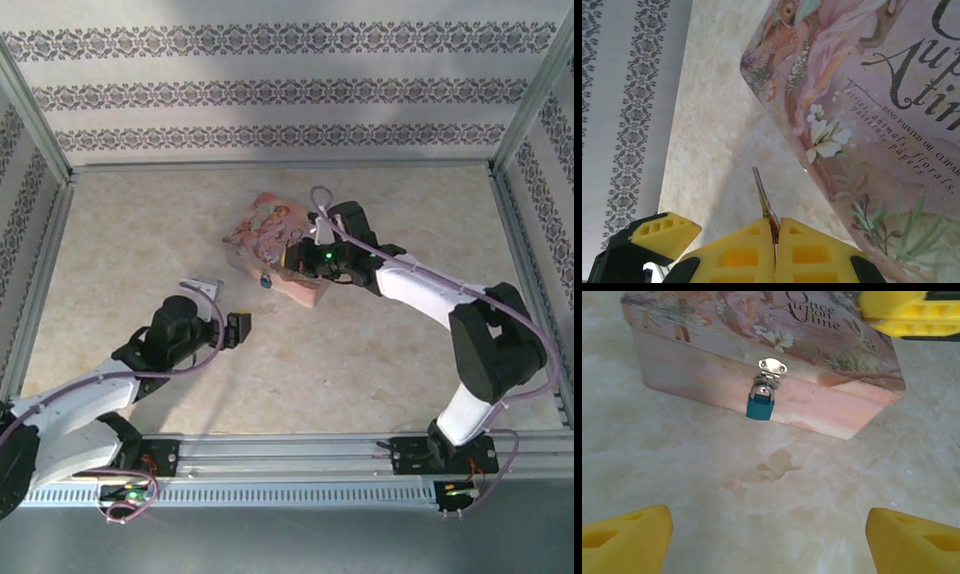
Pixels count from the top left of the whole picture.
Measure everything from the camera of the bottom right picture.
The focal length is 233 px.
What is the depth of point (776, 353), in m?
0.183
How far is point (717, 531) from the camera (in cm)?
18.2
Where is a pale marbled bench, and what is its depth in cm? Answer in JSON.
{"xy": [671, 468], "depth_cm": 19.9}
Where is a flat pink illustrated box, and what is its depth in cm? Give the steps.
Location: (700, 379)
Endpoints: (640, 365), (899, 365)
Apparent size = 899 - 640 = 259 px
Actual size ≈ 24.3 cm
Depth = focal length * actual size / apparent size = 233 * 24.3 / 259 = 21.9 cm
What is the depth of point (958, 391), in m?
0.399
